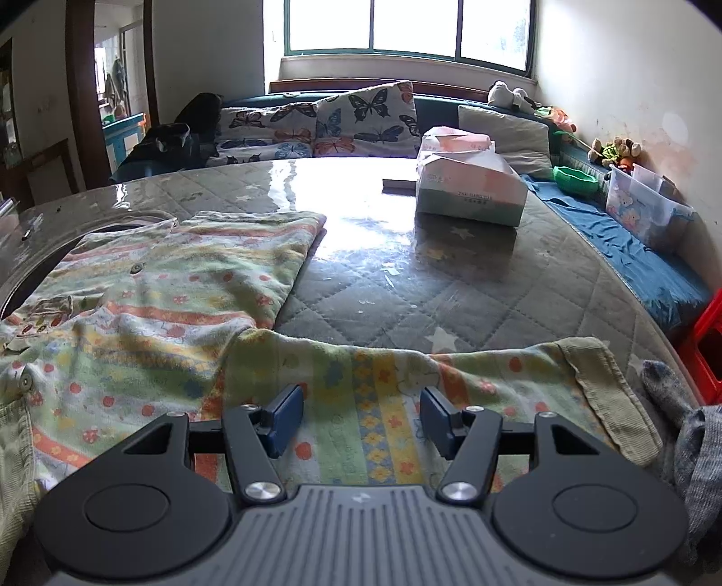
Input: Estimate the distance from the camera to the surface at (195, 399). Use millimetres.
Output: approximately 165 millimetres
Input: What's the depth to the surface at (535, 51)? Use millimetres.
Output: approximately 1897 millimetres
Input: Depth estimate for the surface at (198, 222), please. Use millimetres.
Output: approximately 334 millimetres
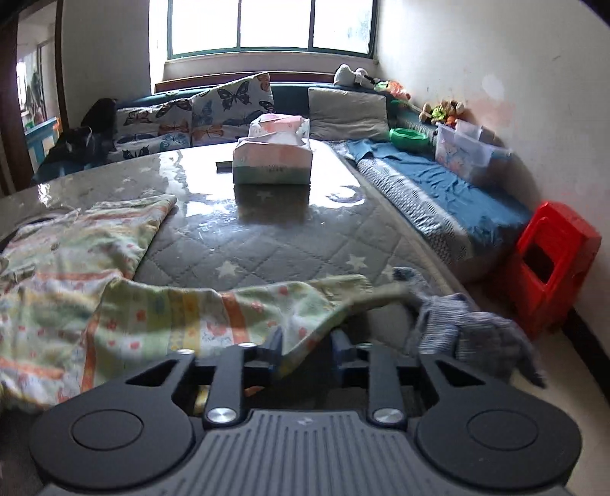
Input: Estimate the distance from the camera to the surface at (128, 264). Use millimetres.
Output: approximately 253 millimetres
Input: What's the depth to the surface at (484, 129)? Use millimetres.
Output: approximately 1186 millimetres
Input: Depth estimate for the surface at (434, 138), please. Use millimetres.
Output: approximately 1554 millimetres
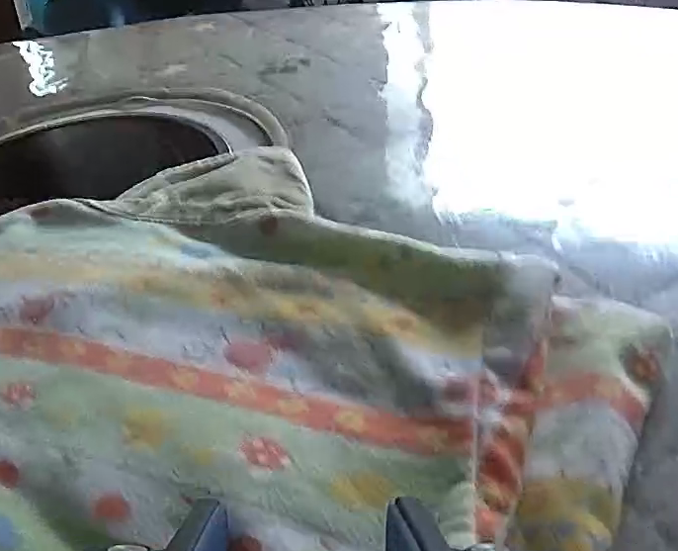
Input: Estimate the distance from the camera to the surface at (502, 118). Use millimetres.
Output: approximately 376 millimetres
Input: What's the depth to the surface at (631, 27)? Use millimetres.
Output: approximately 500 millimetres
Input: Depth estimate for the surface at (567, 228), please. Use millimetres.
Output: approximately 283 millimetres
